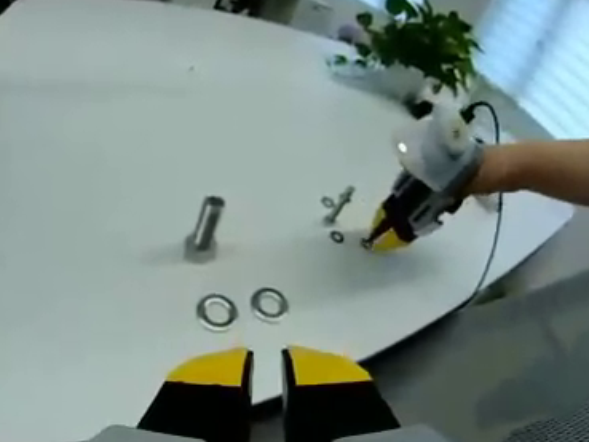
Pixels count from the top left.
**Depth reading at pixel (x=23, y=388)? I need it in centimeters. Leave out the unit.**
16.3

**Which is at a greater distance from the camera, pixel (x=323, y=72) or pixel (x=367, y=209)?**
pixel (x=323, y=72)

**How far away from the viewer does pixel (x=415, y=86) sit? I need it in centimeters. Leave out the unit.**
99.6

**Pixel (x=112, y=398) — depth? I need it in centimeters. Leave out the unit.**
19.6

**I'd like the distance from the camera to pixel (x=205, y=136). I need it in centimeters. Leave out the unit.**
45.8

**How far does pixel (x=31, y=21) lie from the point of view of this shot? I need it in centimeters. Leave out the unit.**
52.6

**So how far is pixel (x=323, y=72) from pixel (x=112, y=398)? I need it in centimeters. Leave out the unit.**
93.2

